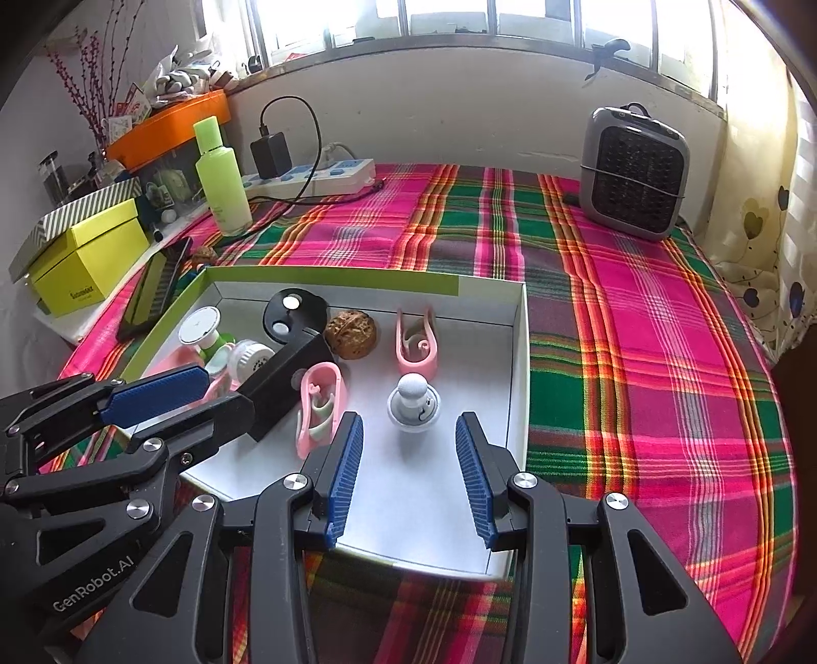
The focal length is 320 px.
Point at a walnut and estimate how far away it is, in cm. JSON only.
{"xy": [350, 333], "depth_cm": 16.9}
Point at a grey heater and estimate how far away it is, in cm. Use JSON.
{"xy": [633, 160], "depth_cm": 20.3}
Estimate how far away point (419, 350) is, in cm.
16.6
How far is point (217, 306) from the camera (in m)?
0.233
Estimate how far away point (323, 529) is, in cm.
6.5
